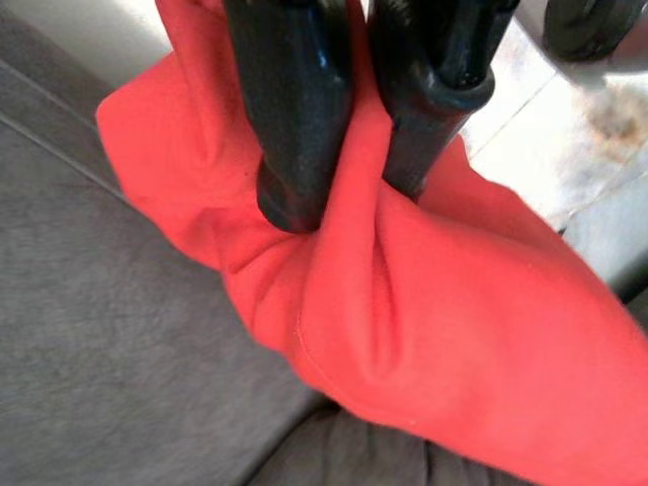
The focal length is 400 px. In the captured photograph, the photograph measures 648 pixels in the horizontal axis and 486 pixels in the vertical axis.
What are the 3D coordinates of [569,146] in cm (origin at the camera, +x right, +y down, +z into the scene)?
(44.2, -17.2, 72.6)

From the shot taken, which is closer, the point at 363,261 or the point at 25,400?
the point at 363,261

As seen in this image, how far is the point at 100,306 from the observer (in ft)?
0.641

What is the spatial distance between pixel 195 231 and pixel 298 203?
60mm

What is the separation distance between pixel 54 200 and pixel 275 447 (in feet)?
0.628

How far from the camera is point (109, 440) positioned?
0.216m

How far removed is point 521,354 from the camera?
82 mm

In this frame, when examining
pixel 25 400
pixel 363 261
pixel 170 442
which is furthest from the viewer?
pixel 170 442

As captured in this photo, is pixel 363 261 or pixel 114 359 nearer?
pixel 363 261

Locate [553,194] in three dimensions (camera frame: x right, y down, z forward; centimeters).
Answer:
(43.4, -8.8, 76.4)

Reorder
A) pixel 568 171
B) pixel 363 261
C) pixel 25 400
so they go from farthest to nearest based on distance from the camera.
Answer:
pixel 568 171 → pixel 25 400 → pixel 363 261

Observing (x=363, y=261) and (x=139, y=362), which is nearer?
(x=363, y=261)

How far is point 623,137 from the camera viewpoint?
743mm

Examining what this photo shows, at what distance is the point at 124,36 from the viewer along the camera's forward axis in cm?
50.4

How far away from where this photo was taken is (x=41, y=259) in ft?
0.601

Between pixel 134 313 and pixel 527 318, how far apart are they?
7.31 inches

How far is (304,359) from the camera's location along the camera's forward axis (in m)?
0.076

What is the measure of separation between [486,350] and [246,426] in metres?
0.214

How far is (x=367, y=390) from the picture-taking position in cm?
7.3

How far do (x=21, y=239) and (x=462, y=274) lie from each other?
19.5 cm

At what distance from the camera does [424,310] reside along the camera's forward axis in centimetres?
7.1

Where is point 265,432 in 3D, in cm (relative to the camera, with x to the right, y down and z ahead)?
(-4.0, 12.4, 25.8)
